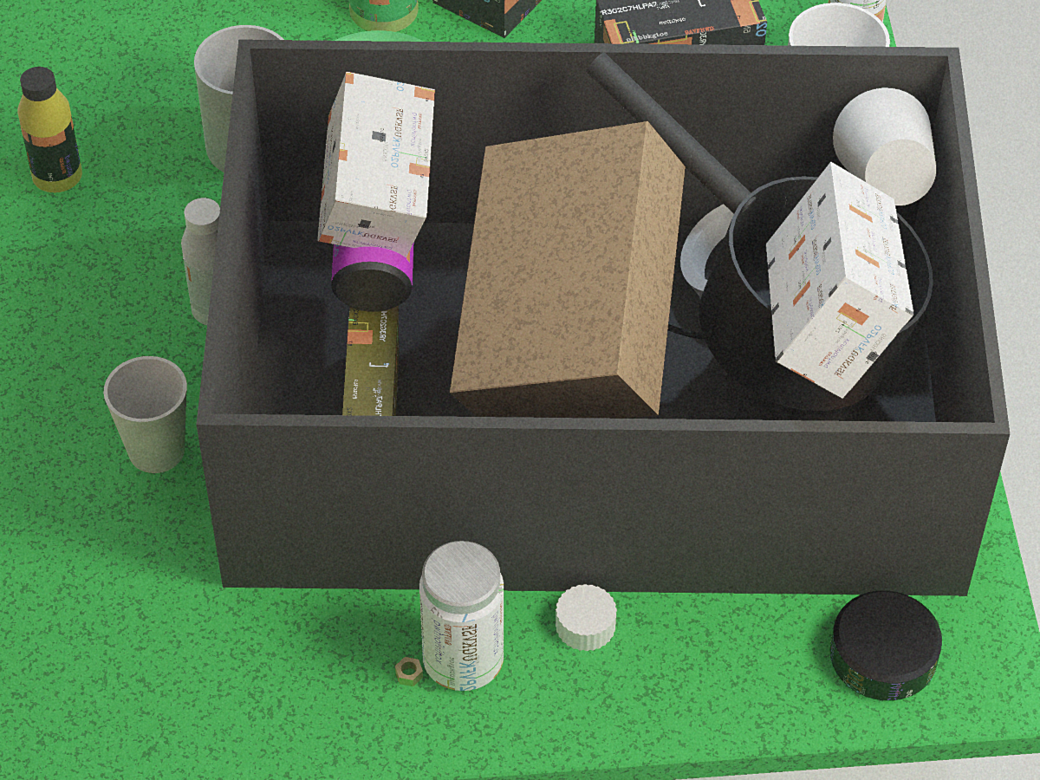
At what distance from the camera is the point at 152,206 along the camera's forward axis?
2.293 meters

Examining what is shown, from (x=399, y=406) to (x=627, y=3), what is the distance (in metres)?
0.469

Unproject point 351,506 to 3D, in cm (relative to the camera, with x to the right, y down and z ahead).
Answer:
(-13.0, 9.0, 195.2)

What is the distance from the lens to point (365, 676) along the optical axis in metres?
1.995

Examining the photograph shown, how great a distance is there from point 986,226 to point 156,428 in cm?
146.0

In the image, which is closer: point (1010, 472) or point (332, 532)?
point (332, 532)

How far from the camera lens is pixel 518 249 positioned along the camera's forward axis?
78.69 inches

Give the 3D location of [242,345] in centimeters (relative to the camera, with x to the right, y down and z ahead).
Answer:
(-22.7, -3.7, 207.5)

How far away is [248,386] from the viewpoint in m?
2.123

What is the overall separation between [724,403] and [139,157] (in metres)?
0.596

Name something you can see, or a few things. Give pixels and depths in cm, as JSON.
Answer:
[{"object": "cap", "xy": [586, 617], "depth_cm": 200.2}, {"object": "nut", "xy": [407, 665], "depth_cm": 199.5}]

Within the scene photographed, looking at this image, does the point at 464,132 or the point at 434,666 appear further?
the point at 464,132

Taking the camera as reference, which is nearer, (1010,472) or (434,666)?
(434,666)

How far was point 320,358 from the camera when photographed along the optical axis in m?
2.184

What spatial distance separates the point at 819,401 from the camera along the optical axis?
2036 millimetres

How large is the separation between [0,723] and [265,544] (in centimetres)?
24.6

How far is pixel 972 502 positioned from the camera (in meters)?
1.938

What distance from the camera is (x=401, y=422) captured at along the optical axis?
1872 mm
